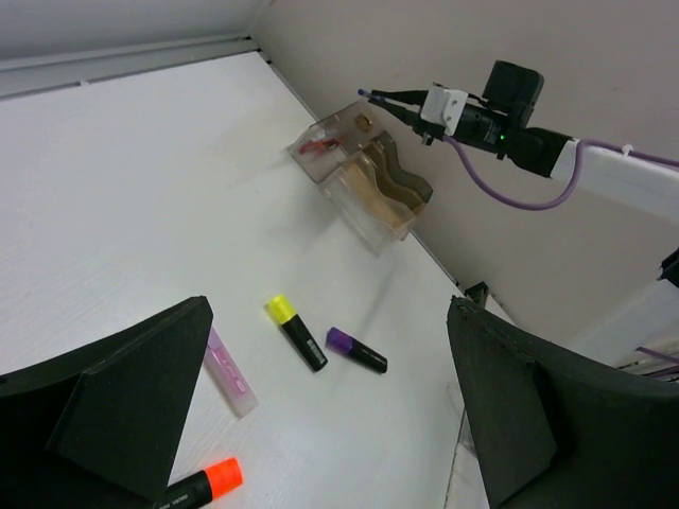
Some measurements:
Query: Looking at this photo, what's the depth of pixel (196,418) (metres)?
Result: The depth is 0.390 m.
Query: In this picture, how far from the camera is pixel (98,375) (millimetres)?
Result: I'd estimate 83 mm.
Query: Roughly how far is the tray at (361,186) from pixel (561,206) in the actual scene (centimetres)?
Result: Somewhere around 39.9 cm.
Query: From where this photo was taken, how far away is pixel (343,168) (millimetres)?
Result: Its depth is about 710 mm.
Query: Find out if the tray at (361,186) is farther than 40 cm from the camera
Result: yes
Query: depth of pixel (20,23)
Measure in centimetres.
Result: I'd estimate 44.4 cm.
